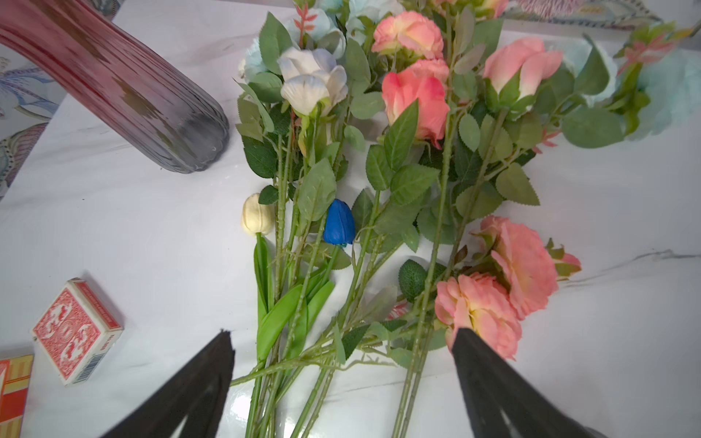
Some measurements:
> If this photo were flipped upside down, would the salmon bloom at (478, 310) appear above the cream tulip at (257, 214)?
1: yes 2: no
1
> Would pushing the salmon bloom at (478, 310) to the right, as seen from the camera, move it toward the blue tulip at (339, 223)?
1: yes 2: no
2
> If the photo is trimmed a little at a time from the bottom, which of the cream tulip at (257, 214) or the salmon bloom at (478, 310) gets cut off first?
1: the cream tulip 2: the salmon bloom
2
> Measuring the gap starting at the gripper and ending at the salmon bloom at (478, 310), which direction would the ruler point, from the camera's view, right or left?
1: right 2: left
1
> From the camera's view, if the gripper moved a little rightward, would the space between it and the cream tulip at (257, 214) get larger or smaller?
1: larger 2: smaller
1
